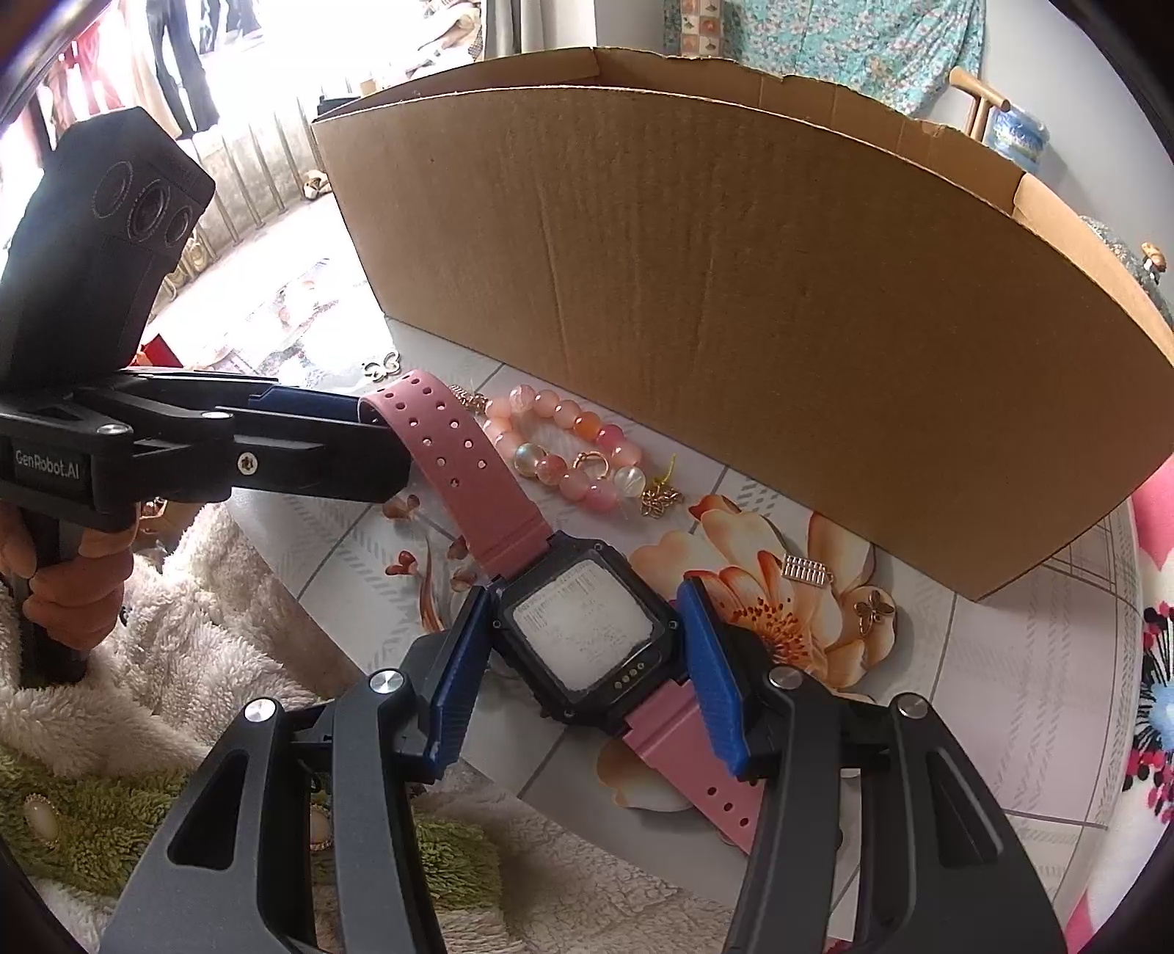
Of the big cardboard box at (808, 282) and the pink watch at (588, 634), the more distant from the viewpoint is the pink watch.
The estimated width of the pink strap at (503, 528) is 0.020 m.
The pink strap at (503, 528) has a depth from the camera of 0.126 m.
The pink watch at (588, 634) lies at a distance from the pink strap at (503, 528) of about 0.039 m.
